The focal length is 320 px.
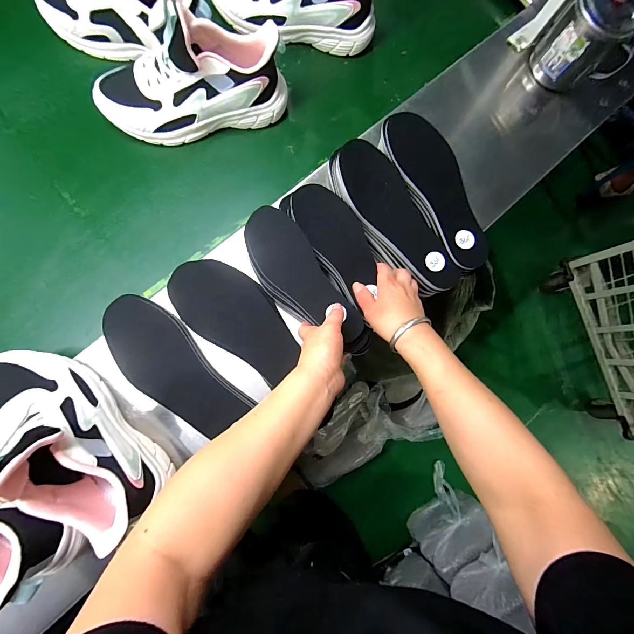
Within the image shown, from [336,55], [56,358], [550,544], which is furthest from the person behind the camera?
[336,55]

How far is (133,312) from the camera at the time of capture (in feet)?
1.369

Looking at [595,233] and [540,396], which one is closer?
[540,396]

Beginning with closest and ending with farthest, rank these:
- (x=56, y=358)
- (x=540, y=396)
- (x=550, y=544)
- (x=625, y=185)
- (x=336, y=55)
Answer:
(x=550, y=544) → (x=56, y=358) → (x=336, y=55) → (x=540, y=396) → (x=625, y=185)

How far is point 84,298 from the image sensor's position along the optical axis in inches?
18.65

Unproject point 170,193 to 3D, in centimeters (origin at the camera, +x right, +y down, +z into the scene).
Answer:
(-22.7, -19.2, 50.0)

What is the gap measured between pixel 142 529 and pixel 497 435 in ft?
0.976

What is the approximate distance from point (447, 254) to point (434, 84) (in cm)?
30.4

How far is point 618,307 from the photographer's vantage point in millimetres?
1251

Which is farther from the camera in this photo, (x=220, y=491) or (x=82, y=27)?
(x=82, y=27)

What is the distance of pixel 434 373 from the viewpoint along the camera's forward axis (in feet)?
1.089

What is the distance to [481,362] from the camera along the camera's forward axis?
1451mm

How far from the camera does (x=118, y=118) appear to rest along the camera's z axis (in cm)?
46.2

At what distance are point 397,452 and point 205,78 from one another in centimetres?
125.5

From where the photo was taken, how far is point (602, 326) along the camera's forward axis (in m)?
1.209

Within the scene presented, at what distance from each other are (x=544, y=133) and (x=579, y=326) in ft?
3.534

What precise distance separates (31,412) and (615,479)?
198.1cm

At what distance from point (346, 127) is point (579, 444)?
161.3 cm

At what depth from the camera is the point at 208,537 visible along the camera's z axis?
0.750 feet

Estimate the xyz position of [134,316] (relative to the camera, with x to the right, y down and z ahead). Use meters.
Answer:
(-0.235, 0.000, 0.417)

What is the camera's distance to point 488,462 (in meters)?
0.294

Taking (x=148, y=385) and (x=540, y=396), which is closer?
(x=148, y=385)

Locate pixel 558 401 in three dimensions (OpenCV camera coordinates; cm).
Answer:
(101.3, 35.6, 135.6)
